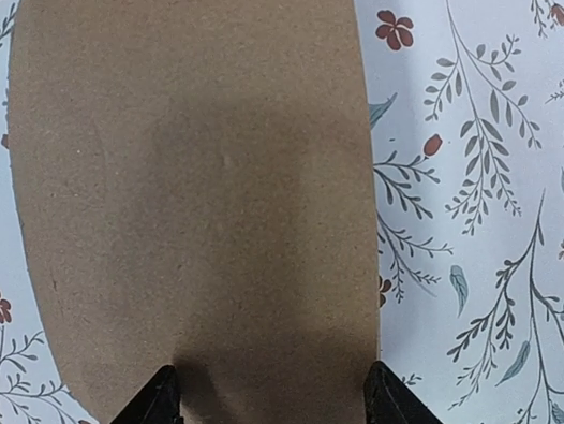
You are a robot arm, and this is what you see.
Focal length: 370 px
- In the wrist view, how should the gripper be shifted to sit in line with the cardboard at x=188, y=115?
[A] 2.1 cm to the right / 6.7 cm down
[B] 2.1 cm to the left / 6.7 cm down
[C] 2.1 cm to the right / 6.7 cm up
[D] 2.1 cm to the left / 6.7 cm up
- [D]
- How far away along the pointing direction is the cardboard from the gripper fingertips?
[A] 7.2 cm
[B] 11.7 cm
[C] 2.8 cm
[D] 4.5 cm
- [C]
